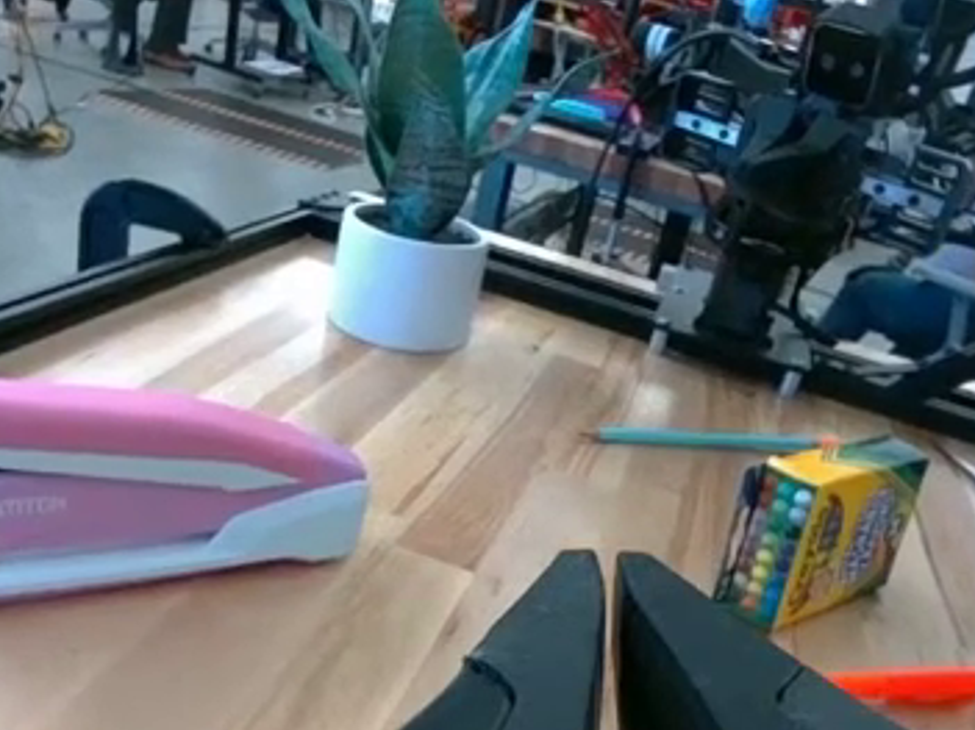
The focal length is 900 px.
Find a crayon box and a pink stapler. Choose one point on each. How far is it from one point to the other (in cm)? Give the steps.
Crayon box: pixel (826, 501), depth ≈ 39.1 cm
Pink stapler: pixel (93, 487), depth ≈ 31.0 cm
Difference across the image ≈ 28.0 cm
Depth difference = 39.1 - 31.0 = 8.1 cm
Distance = √(difference across the image² + depth difference²) = √(28.0² + 8.1²) = 29.1 cm
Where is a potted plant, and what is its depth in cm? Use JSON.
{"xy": [431, 90], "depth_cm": 51.6}
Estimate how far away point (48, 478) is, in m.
0.301
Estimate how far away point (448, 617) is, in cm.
37.0
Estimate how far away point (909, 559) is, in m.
0.516
